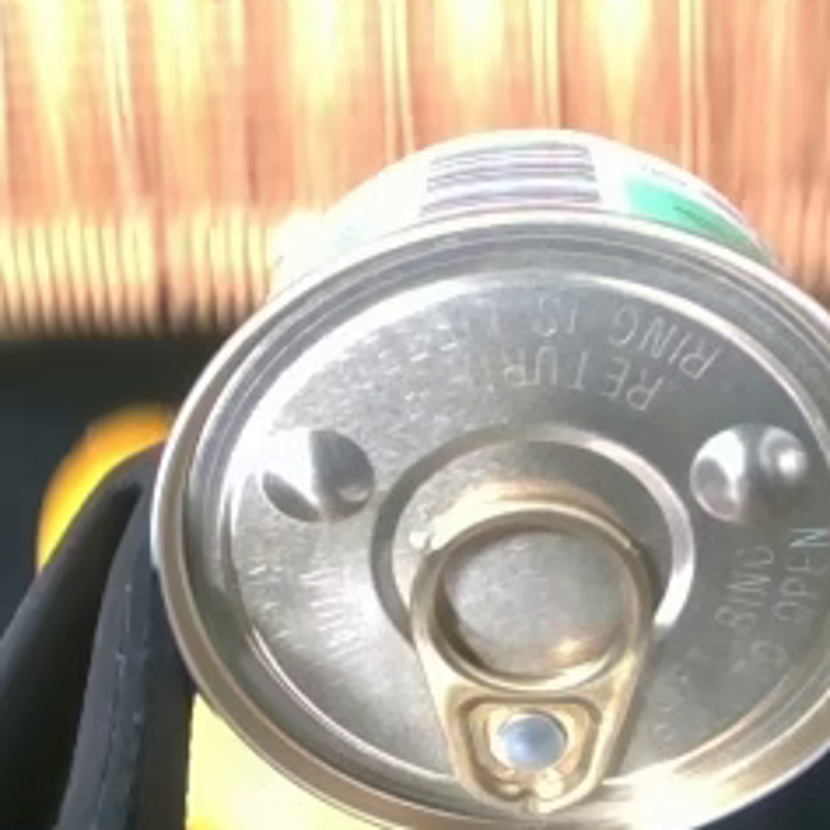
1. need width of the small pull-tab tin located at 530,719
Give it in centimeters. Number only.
2.2
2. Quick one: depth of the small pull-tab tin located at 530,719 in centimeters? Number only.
10.9
